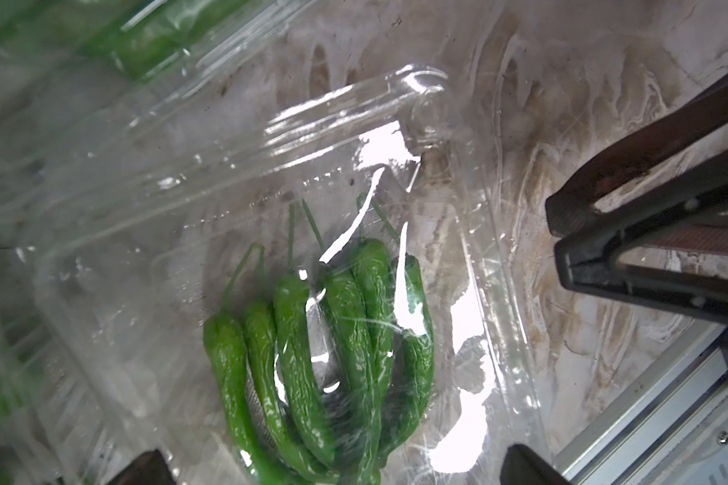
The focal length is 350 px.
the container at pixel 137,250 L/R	Left
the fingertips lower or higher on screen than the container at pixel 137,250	Lower
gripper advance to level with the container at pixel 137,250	7 cm
